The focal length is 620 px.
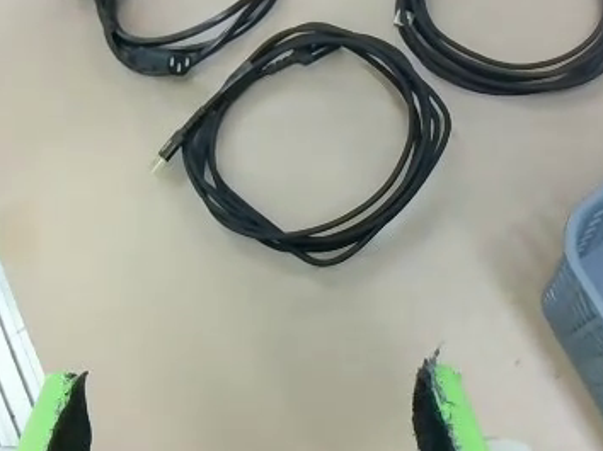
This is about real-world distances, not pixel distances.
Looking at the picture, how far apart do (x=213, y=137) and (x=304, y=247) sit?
0.10m

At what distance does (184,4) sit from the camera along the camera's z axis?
18.74 inches

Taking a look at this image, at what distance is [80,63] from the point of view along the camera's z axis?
48.1cm

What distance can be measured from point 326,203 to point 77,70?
0.801 ft

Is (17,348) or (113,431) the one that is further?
(17,348)

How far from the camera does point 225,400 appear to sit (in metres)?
0.38

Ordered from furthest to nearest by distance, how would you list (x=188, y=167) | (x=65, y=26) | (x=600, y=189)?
(x=65, y=26) > (x=188, y=167) > (x=600, y=189)

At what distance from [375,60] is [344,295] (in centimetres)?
15.7

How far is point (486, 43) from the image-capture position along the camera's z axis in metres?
0.41

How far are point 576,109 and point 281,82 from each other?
0.21 metres

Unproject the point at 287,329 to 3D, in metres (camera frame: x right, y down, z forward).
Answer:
(-0.009, 0.065, 0.385)

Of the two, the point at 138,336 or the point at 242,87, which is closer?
the point at 138,336

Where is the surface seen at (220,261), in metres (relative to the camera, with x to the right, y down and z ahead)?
(-0.053, 0.024, 0.407)

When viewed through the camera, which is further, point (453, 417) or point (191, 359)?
point (191, 359)

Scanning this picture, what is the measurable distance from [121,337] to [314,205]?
6.27 inches

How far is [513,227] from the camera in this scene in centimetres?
37.4

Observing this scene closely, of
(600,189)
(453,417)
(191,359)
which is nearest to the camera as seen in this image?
(453,417)

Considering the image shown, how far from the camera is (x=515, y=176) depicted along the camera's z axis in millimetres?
382

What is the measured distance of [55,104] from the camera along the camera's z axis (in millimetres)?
474

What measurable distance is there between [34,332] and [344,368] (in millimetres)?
228

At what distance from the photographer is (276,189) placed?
16.25 inches

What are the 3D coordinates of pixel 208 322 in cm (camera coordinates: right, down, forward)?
(-6.0, 6.4, 39.6)

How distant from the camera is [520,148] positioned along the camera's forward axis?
38.7cm
